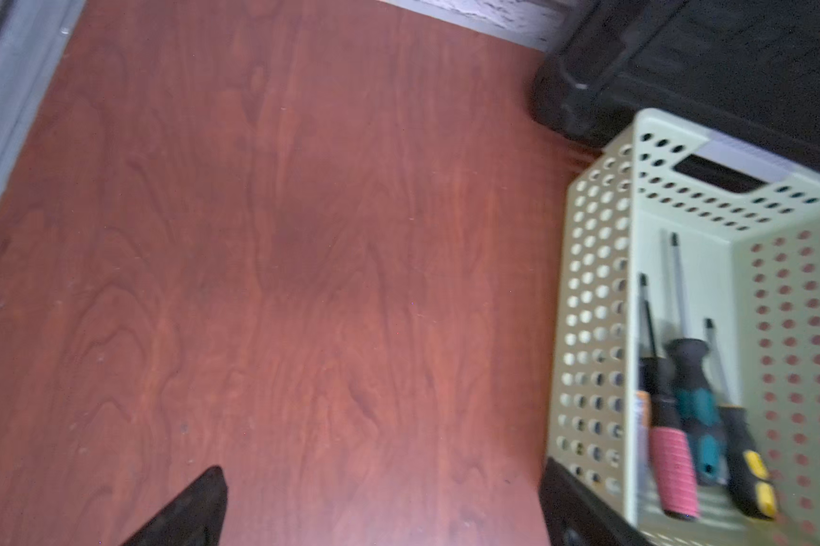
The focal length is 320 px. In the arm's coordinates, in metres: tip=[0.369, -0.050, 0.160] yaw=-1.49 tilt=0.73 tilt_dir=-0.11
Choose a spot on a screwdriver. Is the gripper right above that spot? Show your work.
Screwdriver: pixel (752, 493)
Going straight down, the gripper lands at: (350, 417)
Offset right in the image ≈ 0.325 m
Offset up in the image ≈ -0.060 m
Image right, in the arm's axes = (cos(yaw), sin(yaw)) = (cos(-1.49), sin(-1.49)) = (0.081, -0.997)
Image up, in the arm's axes = (-sin(yaw), cos(yaw)) = (0.997, 0.081)
Move = offset right · image right + offset up · image up = 0.325 · (0.081, -0.997) + (-0.060) · (0.997, 0.081) = (-0.033, -0.329) m
New position = tip + move = (0.369, -0.050) + (-0.033, -0.329) = (0.336, -0.379) m
Length of the move = √((-0.033)² + (-0.329)²) = 0.331 m
Lined up (within 0.02 m)? 0.331 ≥ 0.02, so no
